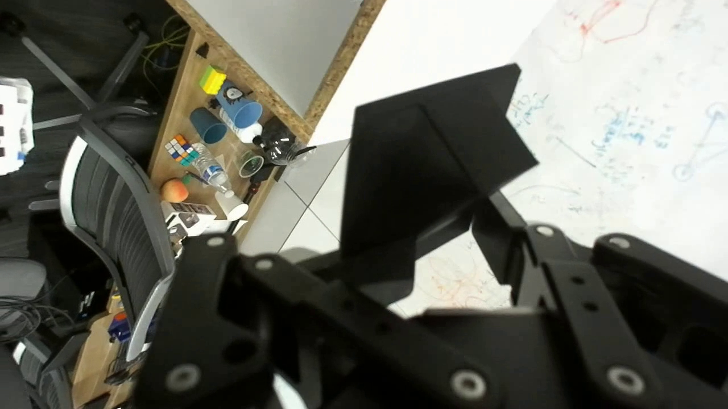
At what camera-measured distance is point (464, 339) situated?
8.8 cm

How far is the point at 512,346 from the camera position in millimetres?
86

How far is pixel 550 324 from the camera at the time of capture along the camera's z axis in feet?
0.302
